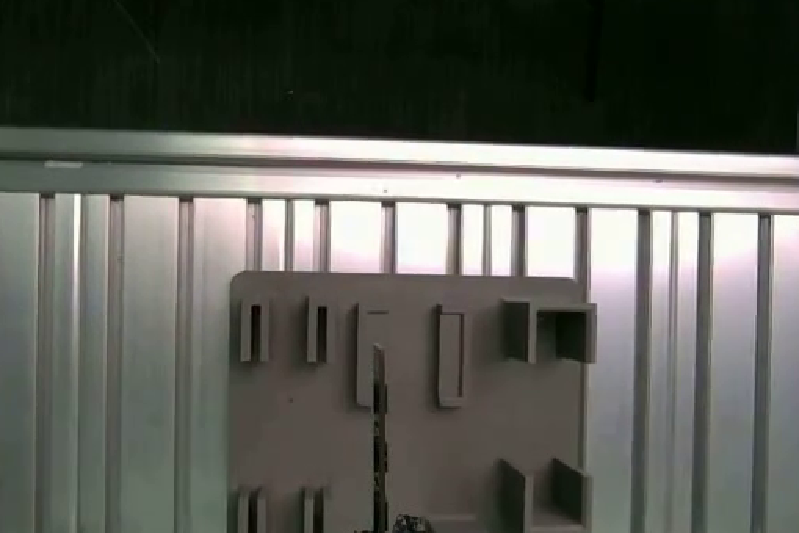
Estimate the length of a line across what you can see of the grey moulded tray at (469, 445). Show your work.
Real size ≈ 20.6 cm
Opposite edges: (230, 438), (579, 443)
Size in the image = √((579 − 230)² + (443 − 438)²) = 349 px
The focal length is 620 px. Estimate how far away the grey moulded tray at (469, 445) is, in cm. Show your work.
Distance from the camera = focal length × real size ÷ size in the image = 620 × 20.6 ÷ 349 = 36.6 cm
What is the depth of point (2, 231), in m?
0.350
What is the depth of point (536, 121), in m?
1.162
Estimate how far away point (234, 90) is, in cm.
112.3
